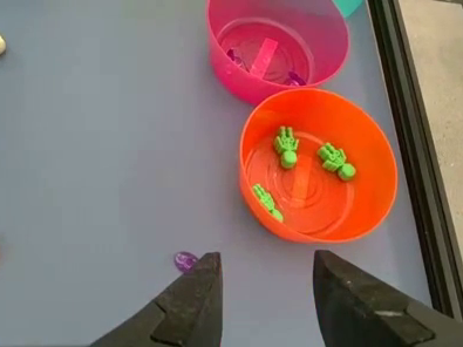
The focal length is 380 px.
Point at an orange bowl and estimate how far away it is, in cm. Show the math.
Pixel: (333, 210)
Opposite edges: (240, 165), (395, 165)
Size in the image = 395 − 240 = 155 px
True size ≈ 11.4 cm
Depth = focal length × true size ÷ size in the image = 380 × 11.4 ÷ 155 = 27.9 cm
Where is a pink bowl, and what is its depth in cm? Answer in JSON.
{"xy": [279, 39], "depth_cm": 34.8}
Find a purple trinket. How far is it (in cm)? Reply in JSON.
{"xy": [182, 257], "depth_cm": 26.8}
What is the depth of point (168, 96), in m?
0.308
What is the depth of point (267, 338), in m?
0.263
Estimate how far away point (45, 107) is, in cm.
28.2
